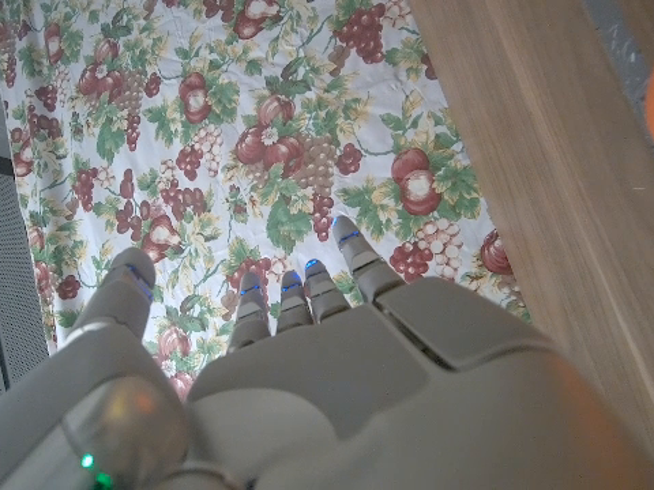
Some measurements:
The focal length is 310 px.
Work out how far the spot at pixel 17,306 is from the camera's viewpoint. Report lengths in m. About 1.013 metres
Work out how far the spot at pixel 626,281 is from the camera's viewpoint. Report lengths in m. About 0.285 metres
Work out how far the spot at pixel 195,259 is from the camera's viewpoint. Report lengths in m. About 0.518 metres
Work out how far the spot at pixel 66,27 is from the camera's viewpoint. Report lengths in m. About 0.614 metres
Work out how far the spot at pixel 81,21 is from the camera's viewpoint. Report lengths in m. About 0.609 metres
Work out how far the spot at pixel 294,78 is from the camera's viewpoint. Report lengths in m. About 0.527 metres
